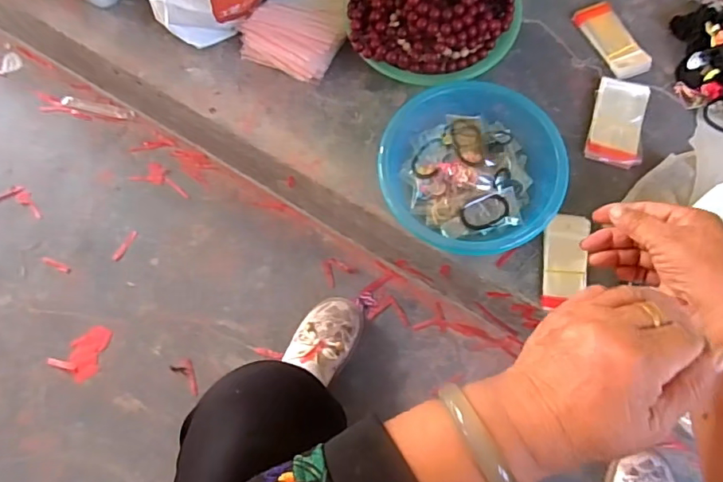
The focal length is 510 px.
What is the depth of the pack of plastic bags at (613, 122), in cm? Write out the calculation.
Endpoints: (627, 82), (610, 165)
Real size ≈ 11.6 cm
Apparent size = √((627 − 610)² + (165 − 82)²) = 85 px
Distance from the camera = focal length × real size ÷ apparent size = 510 × 11.6 ÷ 85 = 69.6 cm
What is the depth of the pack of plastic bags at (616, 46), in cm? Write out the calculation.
Endpoints: (586, 7), (639, 76)
Real size ≈ 12.7 cm
Apparent size = √((639 − 586)² + (76 − 7)²) = 87 px
Distance from the camera = focal length × real size ÷ apparent size = 510 × 12.7 ÷ 87 = 74.4 cm
